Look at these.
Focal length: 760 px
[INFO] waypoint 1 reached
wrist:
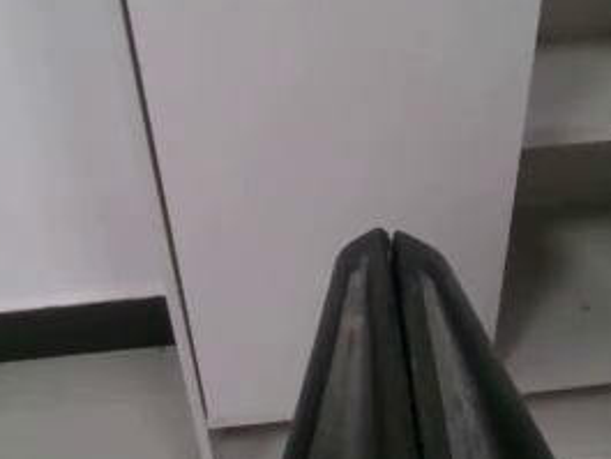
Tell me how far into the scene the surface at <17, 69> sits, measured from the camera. The surface at <17, 69> sits 55.8 centimeters from the camera.
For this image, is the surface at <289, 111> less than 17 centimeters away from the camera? no
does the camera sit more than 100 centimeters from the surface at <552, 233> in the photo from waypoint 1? no
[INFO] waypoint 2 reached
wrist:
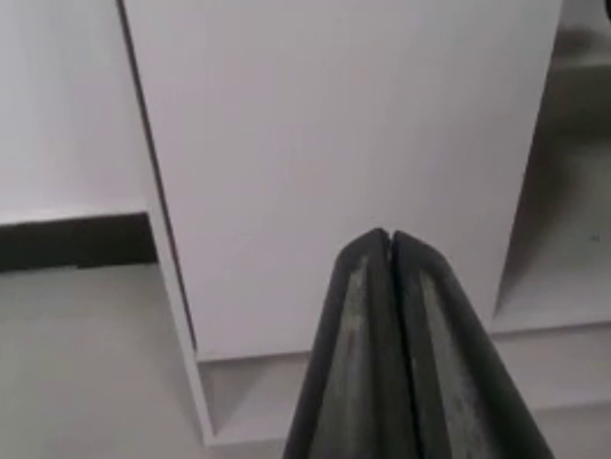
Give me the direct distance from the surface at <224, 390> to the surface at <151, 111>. Going straight from the surface at <224, 390> to the surface at <151, 111> covers 24.8 centimeters.
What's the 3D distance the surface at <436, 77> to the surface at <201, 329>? The direct distance between the surface at <436, 77> and the surface at <201, 329> works out to 20.8 centimeters.
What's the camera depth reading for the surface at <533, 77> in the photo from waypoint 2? Measured from the camera, the surface at <533, 77> in the photo from waypoint 2 is 37.8 centimeters away.
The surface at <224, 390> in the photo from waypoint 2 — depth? The range from the camera to the surface at <224, 390> in the photo from waypoint 2 is 55.1 centimeters.
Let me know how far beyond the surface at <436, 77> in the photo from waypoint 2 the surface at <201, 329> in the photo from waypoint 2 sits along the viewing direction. Seen from the camera, the surface at <201, 329> in the photo from waypoint 2 lies further off than the surface at <436, 77> in the photo from waypoint 2 by about 8.9 centimeters.
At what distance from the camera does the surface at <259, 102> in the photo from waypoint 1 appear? The camera sees the surface at <259, 102> in the photo from waypoint 1 at a depth of 37.7 centimeters.
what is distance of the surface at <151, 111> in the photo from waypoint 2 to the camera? From the look of it, the surface at <151, 111> in the photo from waypoint 2 is 37.8 centimeters from the camera.
